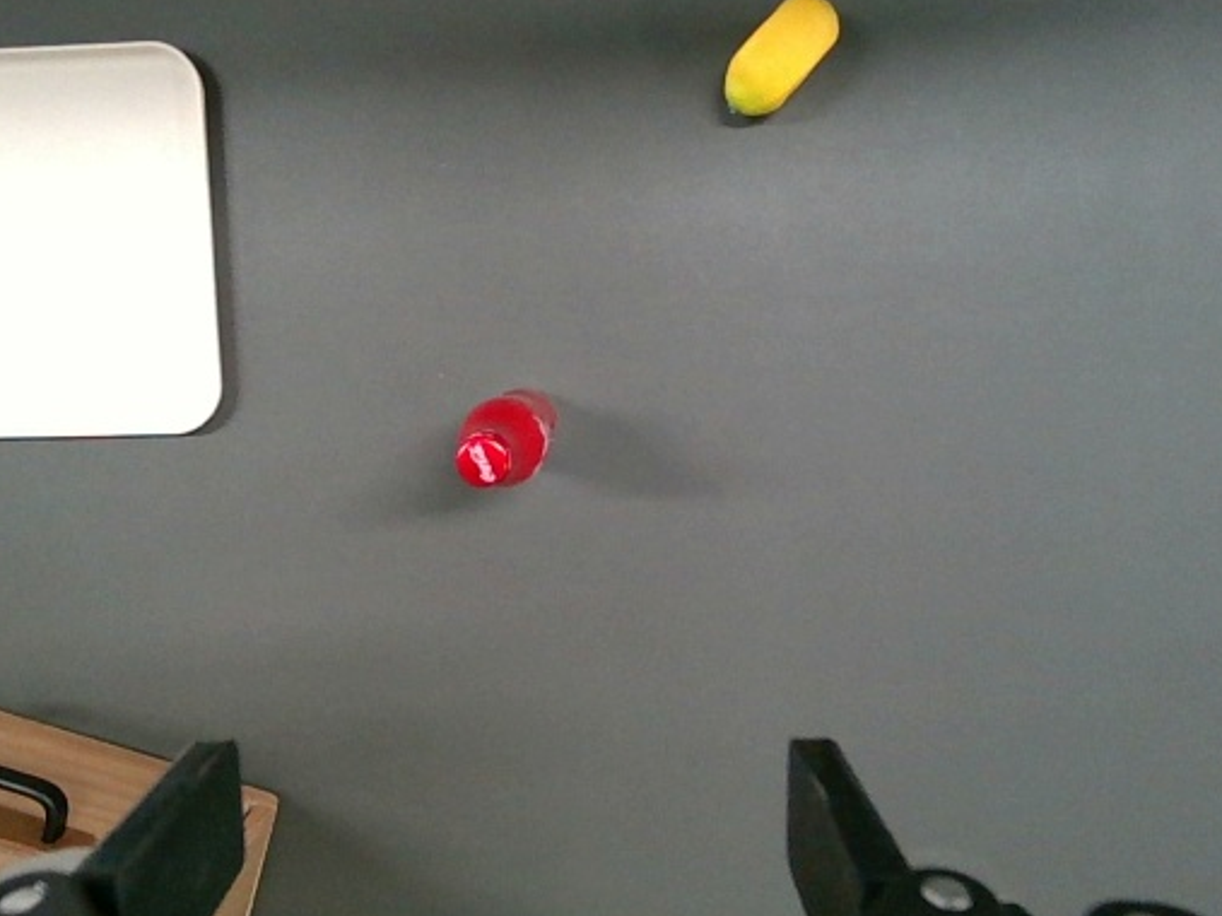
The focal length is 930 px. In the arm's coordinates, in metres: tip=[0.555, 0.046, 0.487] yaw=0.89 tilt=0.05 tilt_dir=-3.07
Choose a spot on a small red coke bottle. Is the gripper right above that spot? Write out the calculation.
Small red coke bottle: at (507, 435)
Spot straight below the gripper: (580, 449)
Gap right in the picture ≈ -0.034 m
Gap up in the picture ≈ 0.026 m
Picture right, in the arm's axes = (cos(yaw), sin(yaw)) = (cos(0.89), sin(0.89)) = (0.629, 0.777)
Picture up, in the arm's axes = (-sin(yaw), cos(yaw)) = (-0.777, 0.629)
Move = gap right × picture right + gap up × picture up = -0.034 × (0.629, 0.777) + 0.026 × (-0.777, 0.629) = (-0.042, -0.010) m
New position = tip + move = (0.555, 0.046) + (-0.042, -0.010) = (0.513, 0.036) m
Length of the move = √((-0.042)² + (-0.010)²) = 0.043 m
Lined up (within 0.02 m)? 0.043 ≥ 0.02, so no
